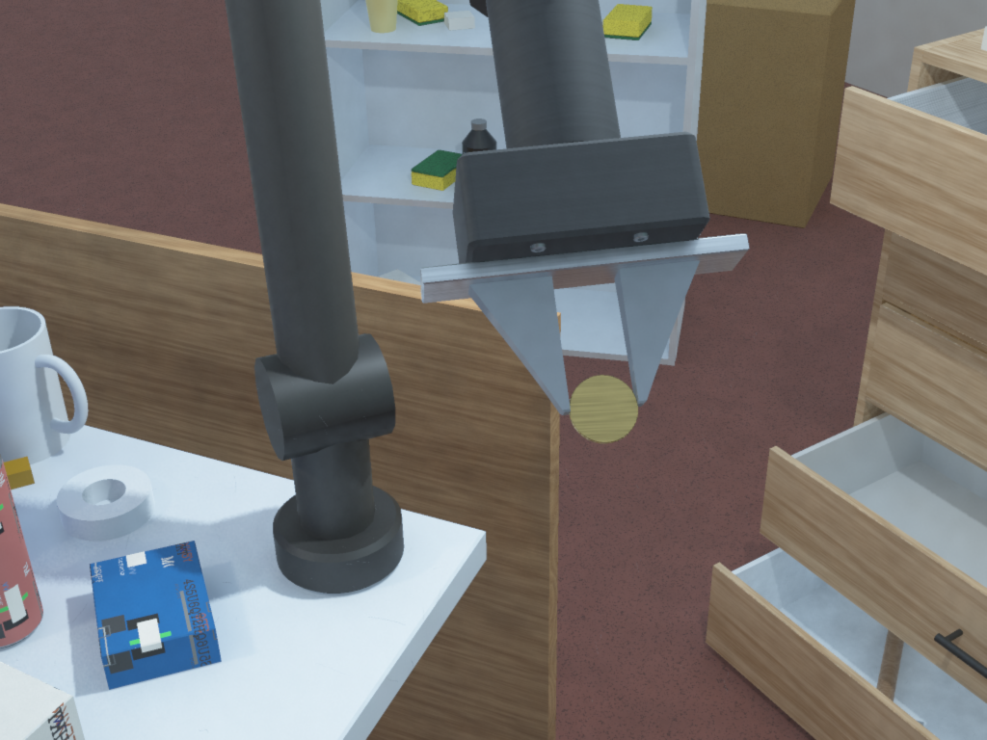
> Can you tell me which is farther away, the box located at (153, 615) or the spot at pixel (609, 85)?
The box located at (153, 615).
> Can you tell me which is farther away, the coin located at (603, 409) or the mug located at (34, 389)?
The mug.
> Can you tell me which is farther away, the spot at pixel (749, 436) or the spot at pixel (712, 75)?
The spot at pixel (712, 75).
> Can you tell me which is farther away, the spot at pixel (311, 422) or the spot at pixel (513, 214)?
The spot at pixel (311, 422).
> Can you tell me which is farther away, the spot at pixel (406, 505) or the spot at pixel (294, 440)?
The spot at pixel (406, 505).
> The mug located at (34, 389) is how far from the box located at (153, 615) (m)?
0.260 meters.
